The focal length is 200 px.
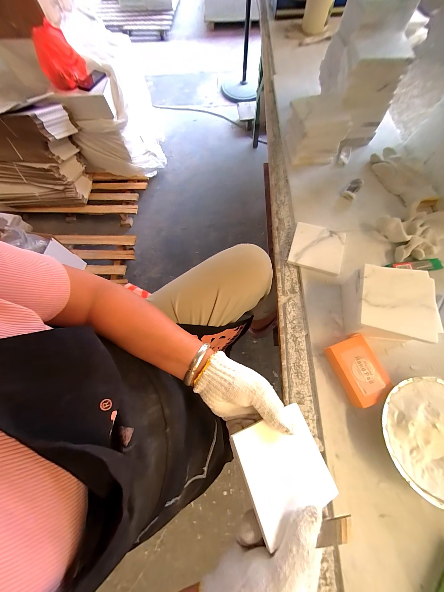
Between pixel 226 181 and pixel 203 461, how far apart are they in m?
1.837

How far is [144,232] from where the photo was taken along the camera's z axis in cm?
150.2

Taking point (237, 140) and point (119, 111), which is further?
point (237, 140)

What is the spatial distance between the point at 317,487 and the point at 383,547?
14.6 cm

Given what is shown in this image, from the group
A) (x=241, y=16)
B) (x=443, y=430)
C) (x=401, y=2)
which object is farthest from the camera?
(x=241, y=16)

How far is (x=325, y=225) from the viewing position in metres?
0.440

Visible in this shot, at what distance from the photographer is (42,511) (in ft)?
0.471

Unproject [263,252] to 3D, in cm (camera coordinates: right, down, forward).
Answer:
(8.2, -8.8, 41.1)

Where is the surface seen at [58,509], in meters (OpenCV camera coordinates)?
(-0.121, 0.158, 0.151)

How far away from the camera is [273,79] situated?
655mm

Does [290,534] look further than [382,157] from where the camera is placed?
No

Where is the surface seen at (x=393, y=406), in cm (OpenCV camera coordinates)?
(24.0, 15.5, 28.8)

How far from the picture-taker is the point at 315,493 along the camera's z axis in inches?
9.08

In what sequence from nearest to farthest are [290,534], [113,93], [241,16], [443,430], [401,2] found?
1. [290,534]
2. [443,430]
3. [401,2]
4. [113,93]
5. [241,16]

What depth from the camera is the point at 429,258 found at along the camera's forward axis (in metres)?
0.401

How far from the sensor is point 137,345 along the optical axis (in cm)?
29.3

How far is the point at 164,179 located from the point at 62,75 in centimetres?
72.2

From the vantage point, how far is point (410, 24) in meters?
0.630

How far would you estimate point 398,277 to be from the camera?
1.018 ft

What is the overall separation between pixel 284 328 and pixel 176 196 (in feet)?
5.280

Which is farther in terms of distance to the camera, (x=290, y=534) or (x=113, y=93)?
(x=113, y=93)

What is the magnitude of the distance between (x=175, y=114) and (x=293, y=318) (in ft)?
7.696

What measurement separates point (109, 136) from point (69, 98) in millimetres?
231
